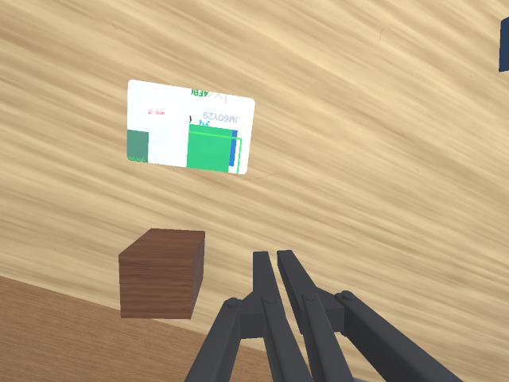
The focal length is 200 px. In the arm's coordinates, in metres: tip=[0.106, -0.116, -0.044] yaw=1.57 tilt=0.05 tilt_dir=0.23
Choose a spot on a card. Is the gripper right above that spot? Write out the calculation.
Card: at (188, 127)
Going straight down, the gripper lands at: (266, 238)
Offset right in the image ≈ -0.054 m
Offset up in the image ≈ 0.087 m
Image right, in the arm's axes = (cos(yaw), sin(yaw)) = (cos(1.57), sin(1.57)) = (0.001, 1.000)
Image up, in the arm's axes = (-sin(yaw), cos(yaw)) = (-1.000, 0.001)
Move = offset right * image right + offset up * image up = -0.054 * (0.001, 1.000) + 0.087 * (-1.000, 0.001) = (-0.087, -0.054) m
New position = tip + move = (0.106, -0.116) + (-0.087, -0.054) = (0.019, -0.170) m
Distance to move = sqrt((-0.087)^2 + (-0.054)^2) = 0.102 m
Lined up (within 0.02 m)? 0.102 >= 0.02, so no
